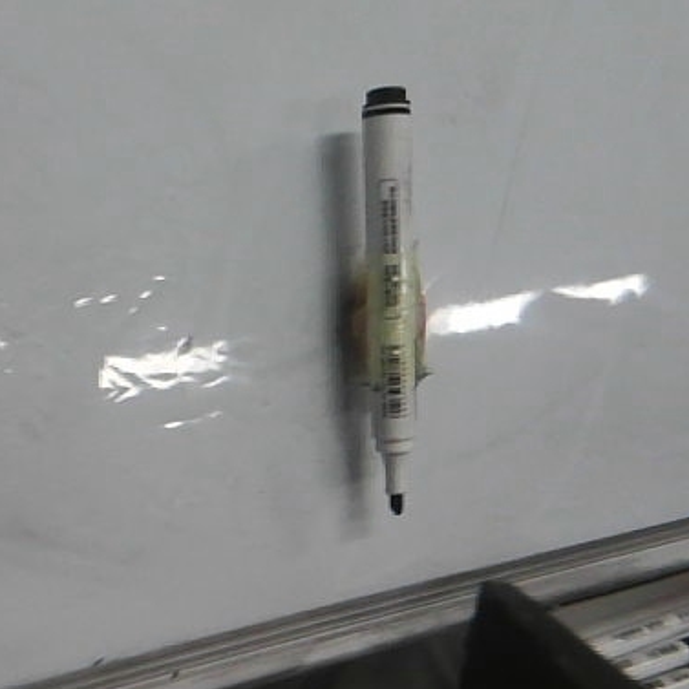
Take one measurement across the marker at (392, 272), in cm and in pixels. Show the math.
Actual size ≈ 13.5 cm
Edge pixels: (387, 86), (400, 512)
Size in pixels = √((400 − 387)² + (512 − 86)²) = 426 px
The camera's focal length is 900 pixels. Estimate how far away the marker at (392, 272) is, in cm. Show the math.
Distance = focal length × actual size / size in pixels = 900 × 13.5 / 426 = 28.5 cm
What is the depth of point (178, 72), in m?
0.265
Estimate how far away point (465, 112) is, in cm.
30.2
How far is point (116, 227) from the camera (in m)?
0.262
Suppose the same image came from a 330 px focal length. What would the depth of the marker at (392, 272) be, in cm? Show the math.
Distance = focal length × actual size / size in pixels = 330 × 13.5 / 426 = 10.5 cm
